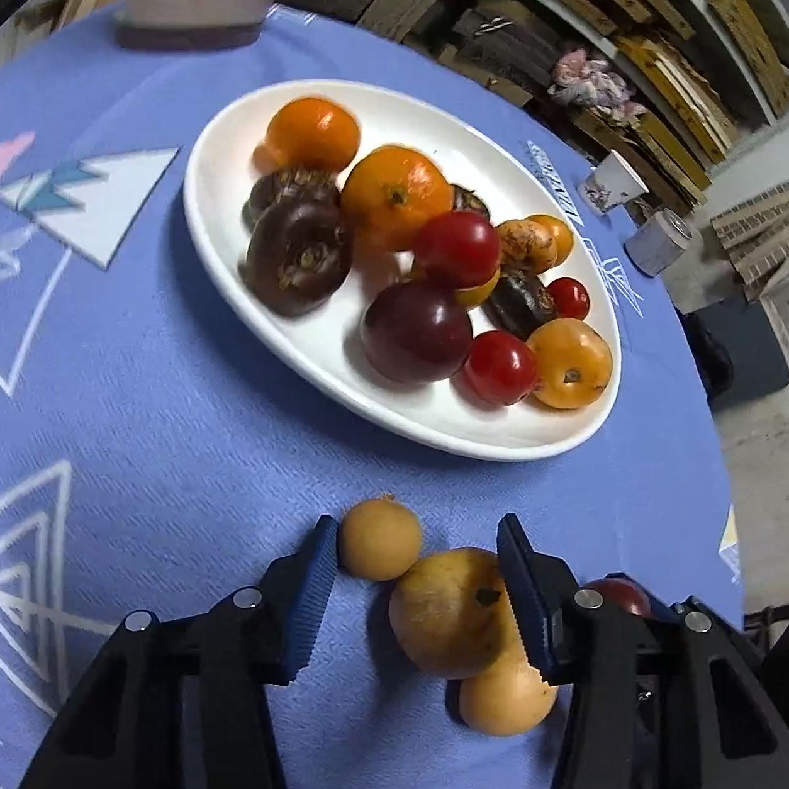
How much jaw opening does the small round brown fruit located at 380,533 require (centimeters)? Roughly 2.6 cm.
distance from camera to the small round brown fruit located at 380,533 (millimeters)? 113 mm from the camera.
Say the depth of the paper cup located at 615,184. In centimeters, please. Approximately 38.4 cm.
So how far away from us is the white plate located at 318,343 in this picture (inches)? That's 5.4 in.
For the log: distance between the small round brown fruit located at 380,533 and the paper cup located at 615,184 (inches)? About 20.2 in apart.
